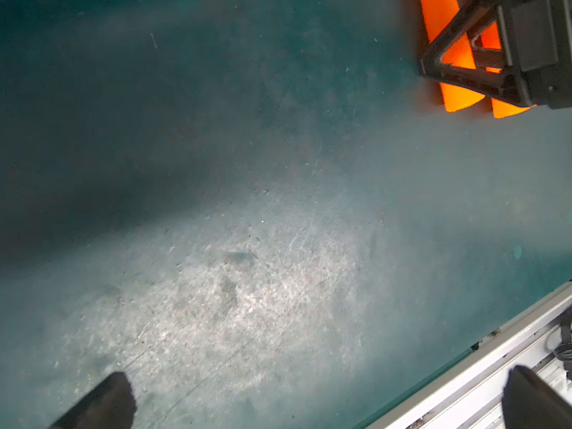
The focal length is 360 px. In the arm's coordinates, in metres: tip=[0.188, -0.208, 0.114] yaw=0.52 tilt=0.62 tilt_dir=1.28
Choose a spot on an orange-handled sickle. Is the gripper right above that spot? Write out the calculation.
Orange-handled sickle: at (438, 0)
Spot straight below the gripper: (215, 289)
Error right in the picture ≈ 0.142 m
Error up in the picture ≈ 0.164 m
Picture right, in the arm's axes = (cos(yaw), sin(yaw)) = (cos(0.52), sin(0.52)) = (0.868, 0.497)
Picture up, in the arm's axes = (-sin(yaw), cos(yaw)) = (-0.497, 0.868)
Move = error right × picture right + error up × picture up = 0.142 × (0.868, 0.497) + 0.164 × (-0.497, 0.868) = (0.042, 0.213) m
Goal = tip + move = (0.188, -0.208) + (0.042, 0.213) = (0.230, 0.005) m
Length of the move = √(0.042² + 0.213²) = 0.217 m
Lined up (within 0.02 m)? 0.217 ≥ 0.02, so no
